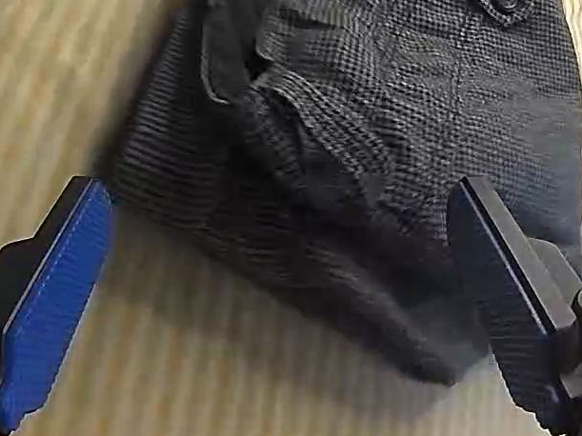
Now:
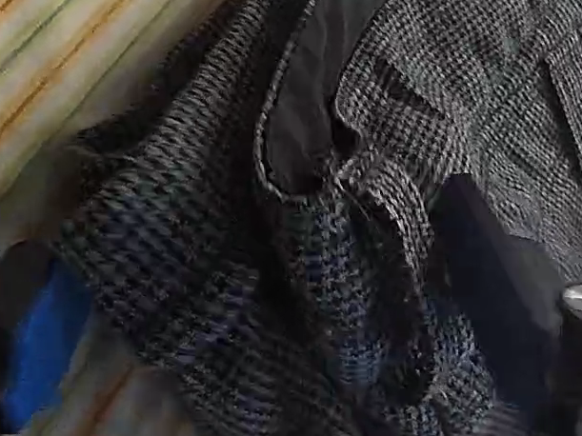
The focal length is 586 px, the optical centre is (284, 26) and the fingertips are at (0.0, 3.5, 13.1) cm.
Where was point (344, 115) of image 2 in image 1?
[265, 53]
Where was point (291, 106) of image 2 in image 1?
[218, 60]
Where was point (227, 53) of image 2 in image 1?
[172, 49]
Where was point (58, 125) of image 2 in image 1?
[103, 128]
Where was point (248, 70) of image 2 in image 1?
[188, 51]
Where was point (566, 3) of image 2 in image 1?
out of view
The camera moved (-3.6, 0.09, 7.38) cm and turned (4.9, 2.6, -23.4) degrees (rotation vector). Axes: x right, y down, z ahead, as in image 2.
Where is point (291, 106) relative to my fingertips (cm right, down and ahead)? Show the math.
Match in image 1: (218, 60)
Lens distortion: small
With the camera's turn undone = (218, 60) rotated by (-4.9, -2.6, 23.4) degrees = (173, 75)
Shift in x = 173 - 291 = -118 px
Pixels from centre = 173 - 284 = -111 px
Depth = (focal length * move right - pixels from centre * move ahead) / shift = (586 * (-3.6) - (-111) * 7.38) / (-118) = (-2109.6 - (-819.18)) / (-118) = -1290.42 / (-118) = 10.9 cm
Right of the camera = (x - centre x) * depth / focal length = (291 - 284) * 10.9 / 586 = 0.1 cm
Down from the camera = (y - centre y) * depth / focal length = (106 - 26) * 10.9 / 586 = 1.5 cm
Offset = (right, down, depth) - fingertips = (0.1, 1.5, 10.9) - (0.0, 3.5, 13.1) = (0.1, -2.0, -2.2) cm
If I closed now, would that point be between the fingertips? no
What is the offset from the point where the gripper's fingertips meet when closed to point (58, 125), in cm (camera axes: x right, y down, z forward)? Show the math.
Match in image 1: (103, 128)
Lens distortion: too large to triangulate
Depth by eye: about 11.4 cm
Right of the camera: about -4.7 cm
Down from the camera: about 2.0 cm
Offset = (right, down, depth) - fingertips = (-4.7, 2.0, 11.4) - (0.0, 3.5, 13.1) = (-4.7, -1.5, -1.7) cm
If I closed now, would that point be between the fingertips? maybe
